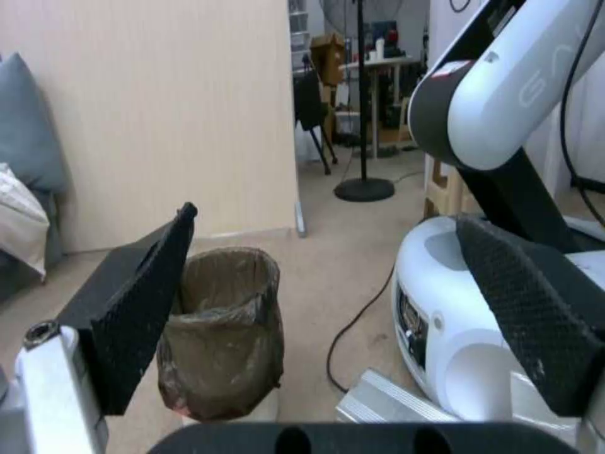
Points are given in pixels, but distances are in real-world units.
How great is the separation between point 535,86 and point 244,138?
1280 mm

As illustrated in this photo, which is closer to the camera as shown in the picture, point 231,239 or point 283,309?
point 283,309

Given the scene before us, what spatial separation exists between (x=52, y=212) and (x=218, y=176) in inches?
31.35

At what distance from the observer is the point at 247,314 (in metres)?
0.517

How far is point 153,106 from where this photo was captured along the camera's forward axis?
1492 mm

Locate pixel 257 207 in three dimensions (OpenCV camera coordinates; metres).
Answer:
(-0.245, -0.086, 1.633)

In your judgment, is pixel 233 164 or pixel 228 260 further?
pixel 233 164

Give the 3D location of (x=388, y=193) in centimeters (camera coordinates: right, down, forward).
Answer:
(55.6, -17.8, 201.6)

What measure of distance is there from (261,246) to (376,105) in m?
2.186

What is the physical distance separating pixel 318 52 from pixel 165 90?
3601 millimetres

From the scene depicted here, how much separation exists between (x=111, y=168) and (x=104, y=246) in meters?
0.319

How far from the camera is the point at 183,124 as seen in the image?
1519 millimetres

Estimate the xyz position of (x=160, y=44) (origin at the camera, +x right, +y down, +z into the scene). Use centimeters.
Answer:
(-67.8, -65.7, 144.0)

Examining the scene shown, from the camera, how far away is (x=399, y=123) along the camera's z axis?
4.235 metres

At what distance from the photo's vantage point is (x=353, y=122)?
12.756 ft

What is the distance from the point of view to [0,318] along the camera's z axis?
110.8cm

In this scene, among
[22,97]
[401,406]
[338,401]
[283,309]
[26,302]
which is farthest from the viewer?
[22,97]

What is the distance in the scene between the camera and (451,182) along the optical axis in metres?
1.375

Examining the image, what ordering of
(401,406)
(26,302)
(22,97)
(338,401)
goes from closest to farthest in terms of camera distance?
(401,406), (338,401), (26,302), (22,97)

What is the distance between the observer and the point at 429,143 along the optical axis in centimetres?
62.5

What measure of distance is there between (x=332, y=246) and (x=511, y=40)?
3.330ft

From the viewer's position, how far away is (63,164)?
1506 millimetres
